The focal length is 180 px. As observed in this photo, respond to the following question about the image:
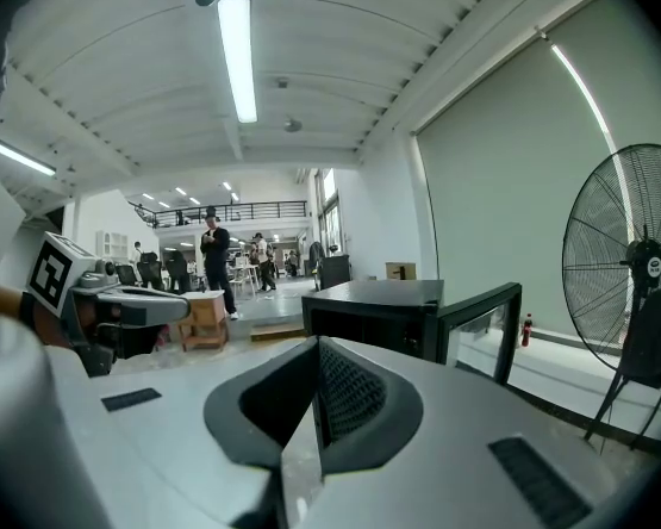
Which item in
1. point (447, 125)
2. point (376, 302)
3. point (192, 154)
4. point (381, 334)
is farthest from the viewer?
point (192, 154)

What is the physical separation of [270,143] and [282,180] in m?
2.77

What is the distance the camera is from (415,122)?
1.62 metres

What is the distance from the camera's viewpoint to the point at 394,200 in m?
2.17

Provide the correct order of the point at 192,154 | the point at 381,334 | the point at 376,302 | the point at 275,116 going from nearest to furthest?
1. the point at 376,302
2. the point at 381,334
3. the point at 275,116
4. the point at 192,154

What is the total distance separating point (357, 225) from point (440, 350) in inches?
123.86

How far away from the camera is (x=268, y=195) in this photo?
485.0cm

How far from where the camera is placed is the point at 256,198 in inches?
187.62

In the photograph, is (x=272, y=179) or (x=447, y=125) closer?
(x=447, y=125)

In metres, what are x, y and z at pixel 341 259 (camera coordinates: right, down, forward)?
(0.190, -0.094, 3.169)

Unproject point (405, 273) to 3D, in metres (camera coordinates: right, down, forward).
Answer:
(0.912, 0.115, 2.116)

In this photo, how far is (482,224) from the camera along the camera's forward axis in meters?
1.32

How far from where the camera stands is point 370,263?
117.90 inches

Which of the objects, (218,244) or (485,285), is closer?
(485,285)

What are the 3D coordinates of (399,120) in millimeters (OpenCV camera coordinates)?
(865, -1714, 1730)

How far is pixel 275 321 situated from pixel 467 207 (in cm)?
284.5

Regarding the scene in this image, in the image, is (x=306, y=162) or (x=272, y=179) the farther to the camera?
(x=272, y=179)

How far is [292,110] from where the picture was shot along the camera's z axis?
1664 mm

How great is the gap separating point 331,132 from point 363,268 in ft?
7.58

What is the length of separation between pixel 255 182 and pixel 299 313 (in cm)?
406.9

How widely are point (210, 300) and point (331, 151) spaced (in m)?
2.91

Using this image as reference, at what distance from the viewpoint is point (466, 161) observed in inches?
51.94

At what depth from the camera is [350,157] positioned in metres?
2.76
